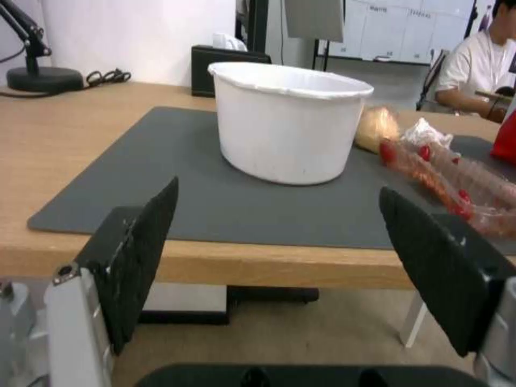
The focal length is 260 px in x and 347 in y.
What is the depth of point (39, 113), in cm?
47.1
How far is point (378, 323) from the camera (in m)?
1.27
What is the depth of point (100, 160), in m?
0.34
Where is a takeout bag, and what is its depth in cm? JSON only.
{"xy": [504, 148], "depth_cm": 51.2}
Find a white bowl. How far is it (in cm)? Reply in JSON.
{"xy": [289, 119], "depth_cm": 29.6}
